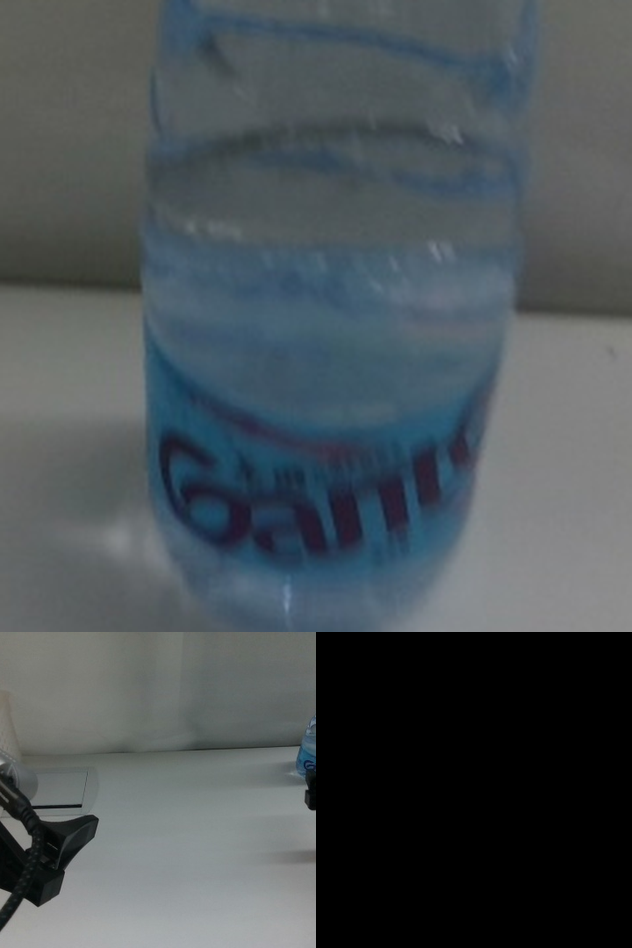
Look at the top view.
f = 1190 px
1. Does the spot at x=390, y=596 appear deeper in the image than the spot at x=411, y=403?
yes
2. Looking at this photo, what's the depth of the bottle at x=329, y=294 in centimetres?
18.0 centimetres
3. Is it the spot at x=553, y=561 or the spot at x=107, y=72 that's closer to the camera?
the spot at x=553, y=561
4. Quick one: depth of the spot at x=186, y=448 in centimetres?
19.3 centimetres
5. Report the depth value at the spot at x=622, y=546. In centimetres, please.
25.0 centimetres
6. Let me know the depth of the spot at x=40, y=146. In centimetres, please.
30.3 centimetres
